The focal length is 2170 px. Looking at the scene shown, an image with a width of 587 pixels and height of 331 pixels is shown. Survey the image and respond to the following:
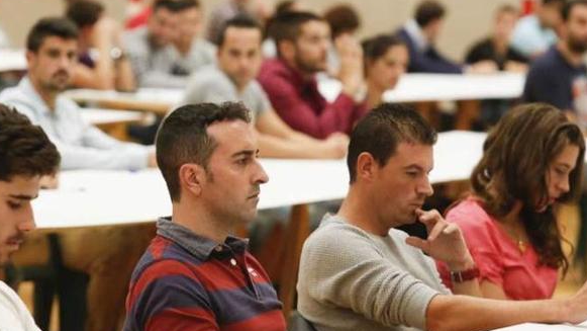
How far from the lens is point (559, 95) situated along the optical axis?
31.7 ft

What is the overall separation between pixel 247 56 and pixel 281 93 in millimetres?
357

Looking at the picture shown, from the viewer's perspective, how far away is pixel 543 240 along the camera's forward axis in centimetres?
471

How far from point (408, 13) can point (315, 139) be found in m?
8.31

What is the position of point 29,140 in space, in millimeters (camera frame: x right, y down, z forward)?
(-373, -36, 3063)

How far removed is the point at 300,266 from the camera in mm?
4074

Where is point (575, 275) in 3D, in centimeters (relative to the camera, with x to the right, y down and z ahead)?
(109, 43, 841)

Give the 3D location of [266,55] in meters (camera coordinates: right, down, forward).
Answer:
(-0.14, -0.57, 11.17)

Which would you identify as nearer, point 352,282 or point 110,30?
point 352,282

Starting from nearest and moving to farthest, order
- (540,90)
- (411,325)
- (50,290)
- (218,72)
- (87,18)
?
(411,325) < (50,290) < (218,72) < (540,90) < (87,18)

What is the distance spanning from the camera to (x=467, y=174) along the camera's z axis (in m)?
6.67

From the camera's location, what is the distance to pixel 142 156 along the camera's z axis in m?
6.63

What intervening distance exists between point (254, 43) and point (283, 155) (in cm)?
82

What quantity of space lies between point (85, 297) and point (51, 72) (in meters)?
1.02

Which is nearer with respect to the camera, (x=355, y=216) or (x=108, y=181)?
(x=355, y=216)

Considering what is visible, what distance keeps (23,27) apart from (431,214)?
39.9 feet

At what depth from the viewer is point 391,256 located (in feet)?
13.3

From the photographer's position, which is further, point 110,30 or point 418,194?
point 110,30

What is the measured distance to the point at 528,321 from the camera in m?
3.93

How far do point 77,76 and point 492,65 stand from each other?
335cm

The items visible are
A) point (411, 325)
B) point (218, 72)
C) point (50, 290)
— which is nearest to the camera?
point (411, 325)

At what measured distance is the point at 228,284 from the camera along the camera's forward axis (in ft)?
11.8

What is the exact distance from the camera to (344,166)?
7005mm
